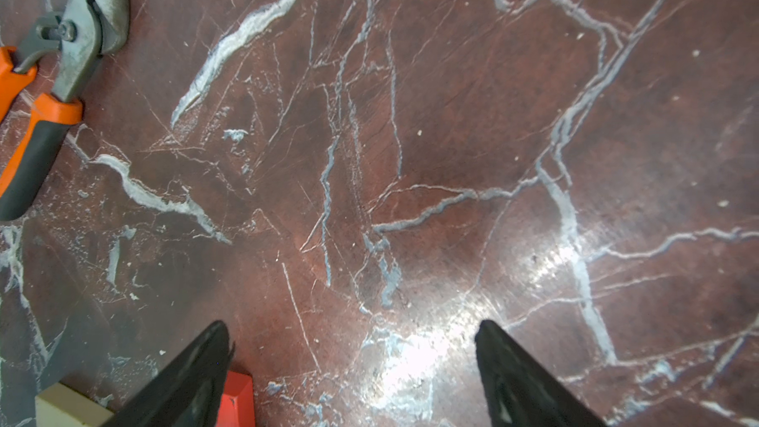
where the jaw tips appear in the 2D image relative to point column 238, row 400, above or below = above
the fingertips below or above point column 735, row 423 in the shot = above
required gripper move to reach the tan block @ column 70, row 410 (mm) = left: 212, then down: 155, then forward: 51
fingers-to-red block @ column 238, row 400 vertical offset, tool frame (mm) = down: 95
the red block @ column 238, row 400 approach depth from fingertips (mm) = 28
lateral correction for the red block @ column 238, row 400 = left
